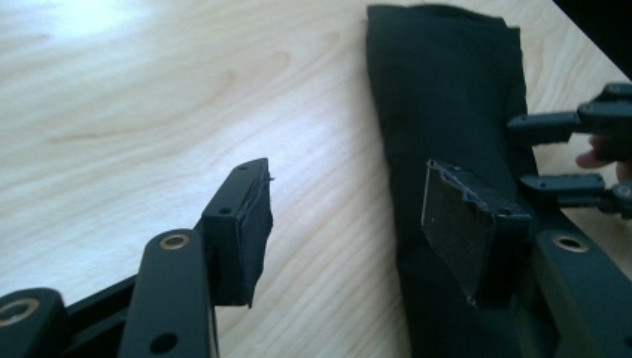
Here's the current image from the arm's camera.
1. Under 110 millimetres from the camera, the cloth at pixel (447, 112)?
Nope
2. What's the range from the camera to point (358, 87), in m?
0.23
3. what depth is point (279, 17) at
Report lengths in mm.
229
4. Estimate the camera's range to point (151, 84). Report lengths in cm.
18
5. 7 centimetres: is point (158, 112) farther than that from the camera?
Yep
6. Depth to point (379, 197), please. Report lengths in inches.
8
